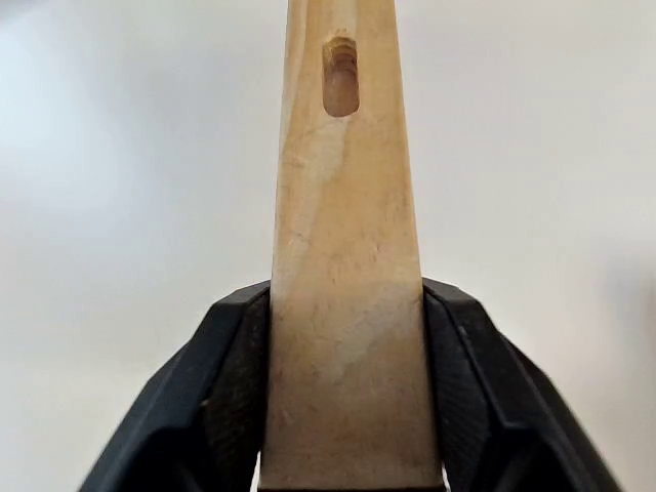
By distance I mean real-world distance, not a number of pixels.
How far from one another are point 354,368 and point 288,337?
0.02 meters

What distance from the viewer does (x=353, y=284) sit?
8.2 centimetres

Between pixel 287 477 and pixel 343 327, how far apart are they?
3.5cm

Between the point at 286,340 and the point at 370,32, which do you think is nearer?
the point at 286,340

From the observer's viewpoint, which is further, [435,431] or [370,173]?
[370,173]

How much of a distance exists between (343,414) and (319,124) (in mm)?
83

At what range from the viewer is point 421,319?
79 mm

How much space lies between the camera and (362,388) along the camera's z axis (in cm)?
7.4

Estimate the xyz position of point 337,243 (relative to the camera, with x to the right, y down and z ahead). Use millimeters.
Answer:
(0, -6, 86)

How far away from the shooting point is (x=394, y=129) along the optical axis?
0.317ft

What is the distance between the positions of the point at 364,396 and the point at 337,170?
0.06 meters

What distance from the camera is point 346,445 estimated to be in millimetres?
70

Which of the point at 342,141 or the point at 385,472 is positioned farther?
the point at 342,141

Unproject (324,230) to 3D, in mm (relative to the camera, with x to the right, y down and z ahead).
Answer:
(-4, -10, 87)

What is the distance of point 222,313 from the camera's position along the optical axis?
2.76 inches

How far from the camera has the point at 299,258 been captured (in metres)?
0.08

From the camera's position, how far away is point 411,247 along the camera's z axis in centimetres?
8.5

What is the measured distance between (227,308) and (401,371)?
44mm

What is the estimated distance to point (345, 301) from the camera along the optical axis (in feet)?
0.26

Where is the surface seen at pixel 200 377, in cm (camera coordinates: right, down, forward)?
(-2.5, 2.0, 5.7)
